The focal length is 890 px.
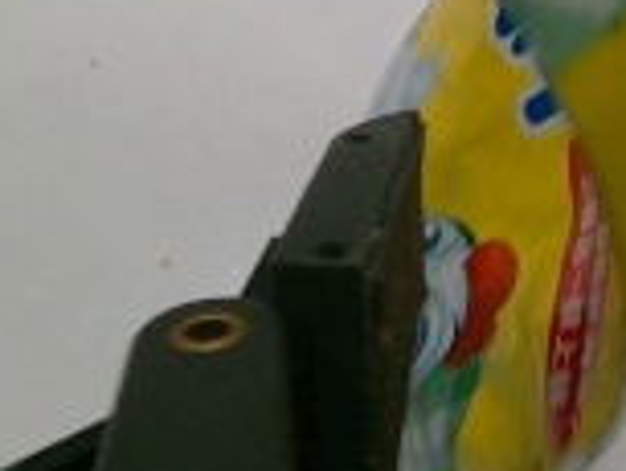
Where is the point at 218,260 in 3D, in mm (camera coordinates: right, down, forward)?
(-20, 5, 213)

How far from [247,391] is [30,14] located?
198mm

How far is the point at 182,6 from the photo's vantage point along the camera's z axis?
0.247 meters

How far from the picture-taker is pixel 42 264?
209mm

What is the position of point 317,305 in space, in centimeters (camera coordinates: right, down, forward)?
(0.1, 0.6, 7.7)

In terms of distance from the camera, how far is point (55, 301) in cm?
20.6

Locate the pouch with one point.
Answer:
(595, 190)

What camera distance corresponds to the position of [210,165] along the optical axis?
22.5 centimetres

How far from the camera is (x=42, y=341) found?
0.661 ft

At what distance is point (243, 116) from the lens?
0.763ft

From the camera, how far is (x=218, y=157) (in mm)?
226

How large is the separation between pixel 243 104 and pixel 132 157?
1.20 inches

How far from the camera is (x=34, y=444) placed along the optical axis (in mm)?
192

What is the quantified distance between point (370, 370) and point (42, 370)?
0.136 meters
